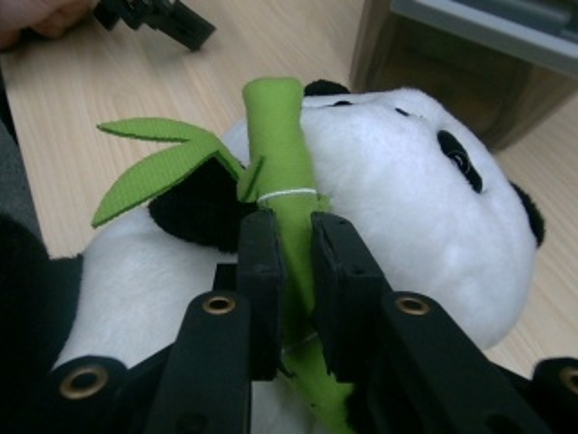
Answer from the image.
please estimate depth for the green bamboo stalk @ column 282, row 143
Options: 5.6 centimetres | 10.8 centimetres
10.8 centimetres
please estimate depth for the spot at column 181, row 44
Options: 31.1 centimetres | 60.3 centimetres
31.1 centimetres
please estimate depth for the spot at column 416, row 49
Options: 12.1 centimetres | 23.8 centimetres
23.8 centimetres
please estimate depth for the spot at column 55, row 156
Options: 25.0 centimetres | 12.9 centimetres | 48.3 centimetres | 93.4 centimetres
25.0 centimetres
